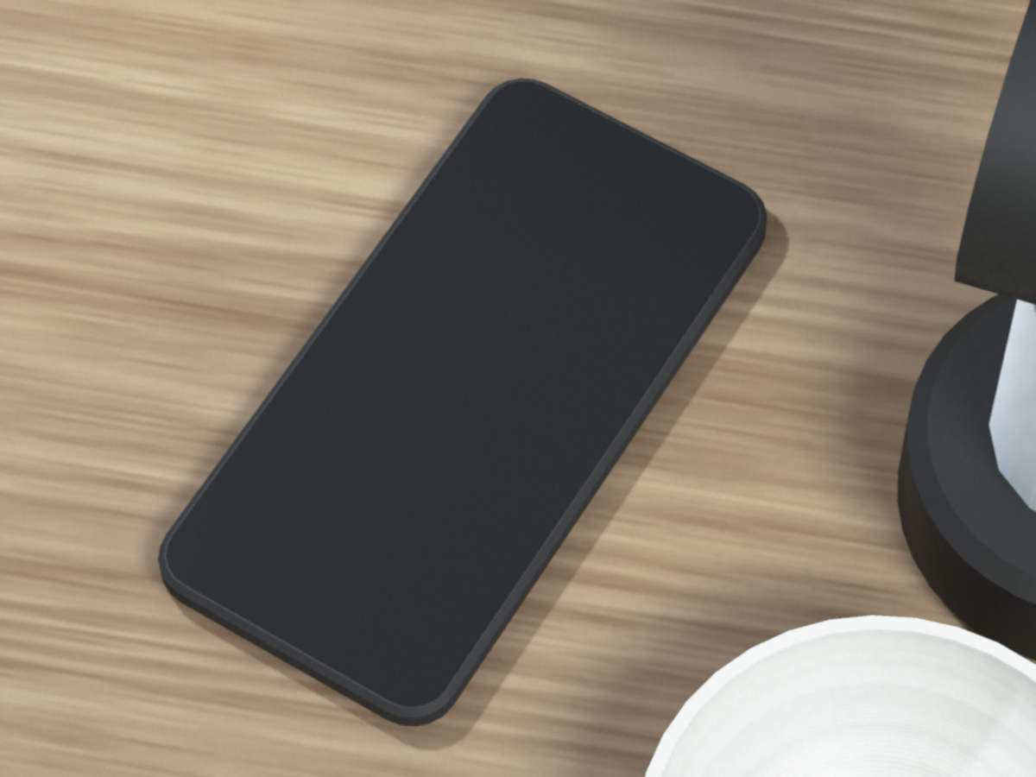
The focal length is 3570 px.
Q: What's the straight distance from the surface at (110, 180) over to the phone at (463, 401) in cm?
A: About 10.6cm.
Q: What's the straight distance from the surface at (351, 476) over to the surface at (410, 126) in cm?
A: About 9.9cm.
Q: What's the straight distance from the surface at (312, 593) over to the surface at (407, 243) in cm?
A: About 9.2cm.
Q: What's the straight distance from the surface at (413, 394) over to the surface at (833, 751) in cm?
A: About 12.7cm.
